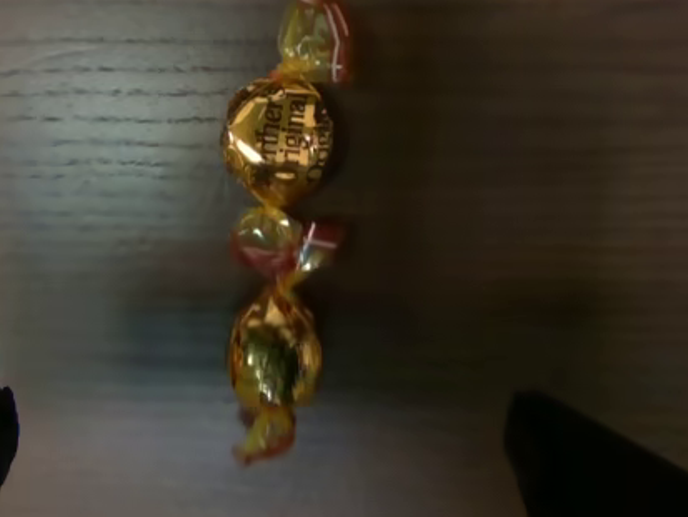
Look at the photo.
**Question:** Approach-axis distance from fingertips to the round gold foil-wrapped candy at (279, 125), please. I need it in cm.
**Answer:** 2.8

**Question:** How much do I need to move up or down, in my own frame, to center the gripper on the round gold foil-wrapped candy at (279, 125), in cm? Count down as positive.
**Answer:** -4.1

